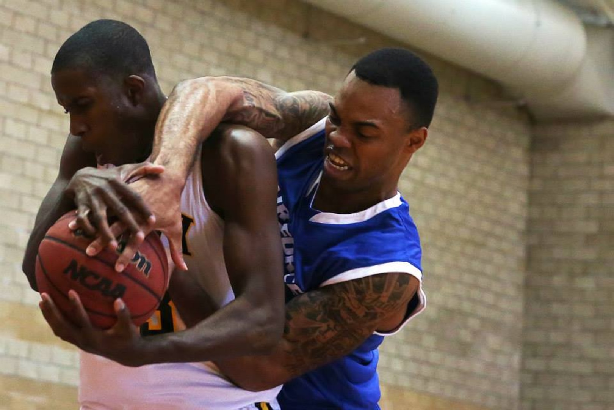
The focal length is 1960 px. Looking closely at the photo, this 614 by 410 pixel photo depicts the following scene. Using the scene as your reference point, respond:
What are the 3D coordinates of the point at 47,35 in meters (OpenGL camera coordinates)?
(-1.97, 1.29, -14.90)

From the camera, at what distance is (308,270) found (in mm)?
6685

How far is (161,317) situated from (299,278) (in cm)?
61

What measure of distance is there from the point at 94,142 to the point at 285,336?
0.90 metres

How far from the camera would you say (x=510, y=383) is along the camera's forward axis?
21.3 m

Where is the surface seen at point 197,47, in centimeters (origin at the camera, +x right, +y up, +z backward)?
(-94, 135, -1688)

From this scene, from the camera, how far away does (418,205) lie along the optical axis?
65.2 ft

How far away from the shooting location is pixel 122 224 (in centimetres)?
519

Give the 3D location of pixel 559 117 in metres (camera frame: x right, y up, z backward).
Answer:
(2.85, 0.98, -22.10)

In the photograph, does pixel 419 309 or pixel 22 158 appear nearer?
pixel 419 309

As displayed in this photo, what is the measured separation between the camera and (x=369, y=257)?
21.5 feet

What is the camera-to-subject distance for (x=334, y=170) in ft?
21.8

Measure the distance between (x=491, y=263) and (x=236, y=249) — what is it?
1558 cm

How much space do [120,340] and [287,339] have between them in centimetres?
115

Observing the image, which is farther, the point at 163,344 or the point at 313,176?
the point at 313,176

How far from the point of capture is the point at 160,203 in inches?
215

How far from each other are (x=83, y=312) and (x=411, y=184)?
14.7m

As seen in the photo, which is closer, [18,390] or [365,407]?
[365,407]

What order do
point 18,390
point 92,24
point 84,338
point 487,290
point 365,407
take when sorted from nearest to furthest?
point 84,338 < point 92,24 < point 365,407 < point 18,390 < point 487,290

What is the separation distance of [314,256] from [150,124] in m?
0.83

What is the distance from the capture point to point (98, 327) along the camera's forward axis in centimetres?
525

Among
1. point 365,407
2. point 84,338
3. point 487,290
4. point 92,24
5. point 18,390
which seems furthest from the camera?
point 487,290
